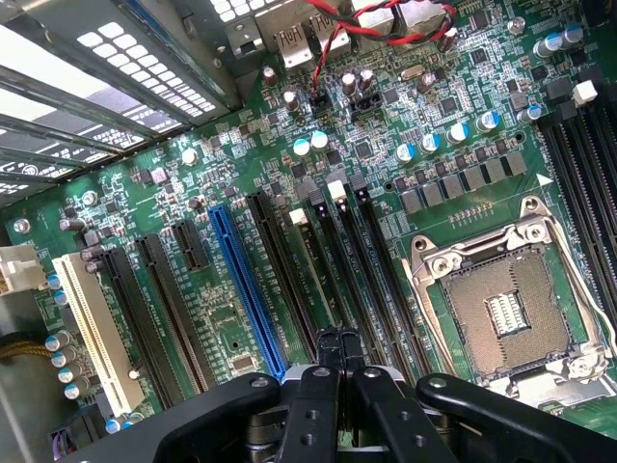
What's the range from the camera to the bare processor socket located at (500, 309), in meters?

0.185 meters

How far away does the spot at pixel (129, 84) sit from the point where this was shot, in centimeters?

12.8 centimeters

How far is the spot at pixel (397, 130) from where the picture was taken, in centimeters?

18.5 centimeters

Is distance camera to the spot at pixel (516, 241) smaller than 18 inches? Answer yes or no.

yes

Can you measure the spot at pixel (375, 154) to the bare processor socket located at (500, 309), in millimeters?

98 millimeters

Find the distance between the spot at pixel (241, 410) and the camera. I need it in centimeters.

9.1 centimeters

